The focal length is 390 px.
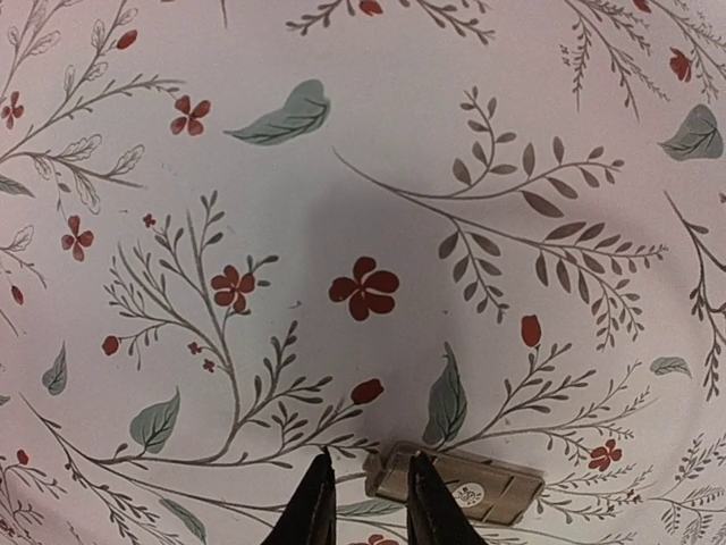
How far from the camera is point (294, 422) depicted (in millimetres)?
107

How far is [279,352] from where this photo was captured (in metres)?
0.10

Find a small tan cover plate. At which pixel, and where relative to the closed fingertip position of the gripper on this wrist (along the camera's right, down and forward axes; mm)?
(482,492), offset (37, 20, 14)

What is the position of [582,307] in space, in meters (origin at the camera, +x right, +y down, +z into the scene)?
(0.063, 0.011, 0.100)

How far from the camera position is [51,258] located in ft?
0.33

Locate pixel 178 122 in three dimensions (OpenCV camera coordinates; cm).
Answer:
(-5.2, -4.1, 9.4)

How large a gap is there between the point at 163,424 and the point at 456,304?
0.10 metres

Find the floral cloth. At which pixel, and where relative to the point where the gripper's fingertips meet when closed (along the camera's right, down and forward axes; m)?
(342,170), offset (-0.007, -0.077, 0.003)

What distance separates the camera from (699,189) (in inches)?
3.68

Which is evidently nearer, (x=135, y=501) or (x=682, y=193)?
(x=682, y=193)

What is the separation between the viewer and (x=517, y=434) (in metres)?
0.11

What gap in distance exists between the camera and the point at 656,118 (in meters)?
0.09

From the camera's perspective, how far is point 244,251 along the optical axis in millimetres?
99

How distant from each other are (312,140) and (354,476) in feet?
0.33

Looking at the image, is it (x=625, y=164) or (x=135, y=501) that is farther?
(x=135, y=501)

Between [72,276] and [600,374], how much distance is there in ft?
0.57

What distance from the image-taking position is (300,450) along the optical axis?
108 mm

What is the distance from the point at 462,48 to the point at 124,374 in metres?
0.14
